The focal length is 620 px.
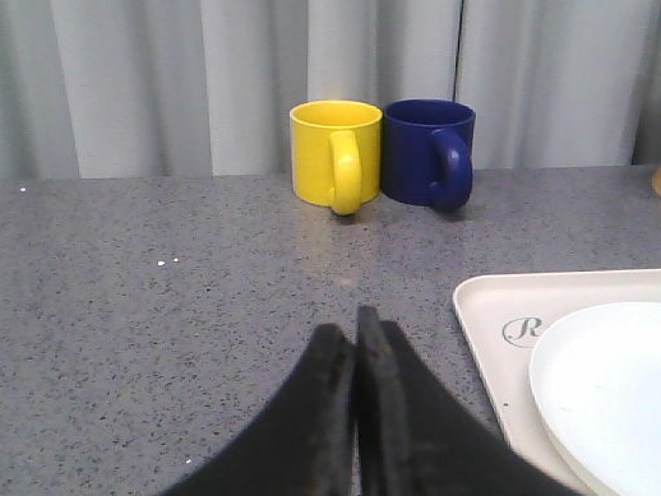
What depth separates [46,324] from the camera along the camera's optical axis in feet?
1.44

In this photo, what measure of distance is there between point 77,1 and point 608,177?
1.837 ft

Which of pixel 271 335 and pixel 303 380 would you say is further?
pixel 271 335

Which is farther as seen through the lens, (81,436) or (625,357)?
(625,357)

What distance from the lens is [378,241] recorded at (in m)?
0.54

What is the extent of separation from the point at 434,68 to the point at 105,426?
44.6 cm

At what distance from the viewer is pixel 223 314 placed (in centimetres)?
44.5

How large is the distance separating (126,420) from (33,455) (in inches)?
1.86

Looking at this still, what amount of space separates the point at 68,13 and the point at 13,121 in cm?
14.9

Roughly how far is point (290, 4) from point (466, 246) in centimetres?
30.4

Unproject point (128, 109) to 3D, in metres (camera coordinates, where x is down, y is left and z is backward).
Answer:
(-0.143, 0.207, -0.648)

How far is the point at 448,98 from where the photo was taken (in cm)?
63.9

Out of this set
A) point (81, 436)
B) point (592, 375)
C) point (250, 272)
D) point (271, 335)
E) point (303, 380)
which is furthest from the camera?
point (250, 272)

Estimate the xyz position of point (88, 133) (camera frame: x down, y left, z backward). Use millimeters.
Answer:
(-118, 248, -651)

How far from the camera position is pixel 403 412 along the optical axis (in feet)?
0.28

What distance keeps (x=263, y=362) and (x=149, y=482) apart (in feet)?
0.33

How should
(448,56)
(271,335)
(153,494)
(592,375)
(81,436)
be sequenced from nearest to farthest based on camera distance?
1. (153,494)
2. (81,436)
3. (592,375)
4. (271,335)
5. (448,56)

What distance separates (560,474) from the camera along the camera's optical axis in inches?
12.48

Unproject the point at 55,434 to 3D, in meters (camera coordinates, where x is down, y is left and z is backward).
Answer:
(0.100, 0.148, -0.351)

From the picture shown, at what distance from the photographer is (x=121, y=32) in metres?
0.61

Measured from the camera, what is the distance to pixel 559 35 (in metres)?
0.62

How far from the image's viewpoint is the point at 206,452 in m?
0.34
